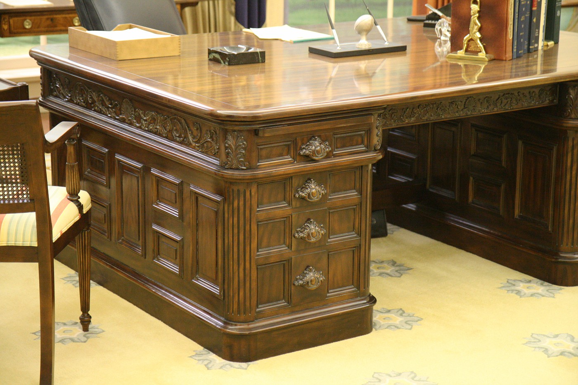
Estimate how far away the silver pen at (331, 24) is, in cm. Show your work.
Edges: (325, 4), (339, 49)
Physical span across the line of sight ≈ 18.5 cm
Span in the image = sqrt((339 - 325)^2 + (49 - 4)^2) = 47 px
Focal length ≈ 1370 px
Distance = focal length * physical span / span in the image = 1370 * 18.5 / 47 = 539.3 cm
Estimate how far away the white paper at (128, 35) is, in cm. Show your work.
Edges: (86, 32), (170, 36)
Physical span across the line of sight ≈ 32.7 cm
Span in the image = sqrt((170 - 86)^2 + (36 - 32)^2) = 84 px
Distance = focal length * physical span / span in the image = 1370 * 32.7 / 84 = 533.3 cm
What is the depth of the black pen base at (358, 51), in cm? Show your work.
Edges: (310, 52), (406, 45)
Physical span across the line of sight ≈ 37.6 cm
Span in the image = sqrt((406 - 310)^2 + (52 - 45)^2) = 96 px
Distance = focal length * physical span / span in the image = 1370 * 37.6 / 96 = 536.6 cm
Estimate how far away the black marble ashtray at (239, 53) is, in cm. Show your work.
Edges: (208, 57), (265, 52)
Physical span across the line of sight ≈ 21.1 cm
Span in the image = sqrt((265 - 208)^2 + (57 - 52)^2) = 57 px
Distance = focal length * physical span / span in the image = 1370 * 21.1 / 57 = 507.1 cm
